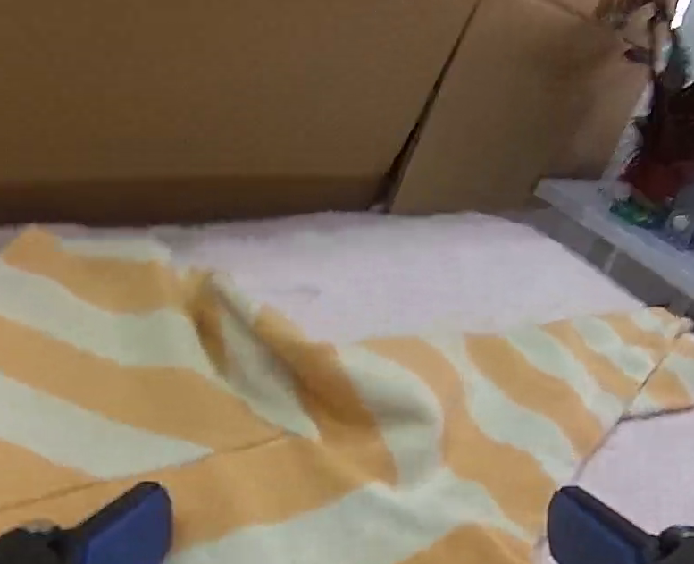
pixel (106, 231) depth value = 11 inches
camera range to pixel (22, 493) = 6 inches
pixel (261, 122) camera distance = 12 inches
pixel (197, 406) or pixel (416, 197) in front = Pixel (197, 406)
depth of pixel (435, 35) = 13 inches
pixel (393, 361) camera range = 8 inches
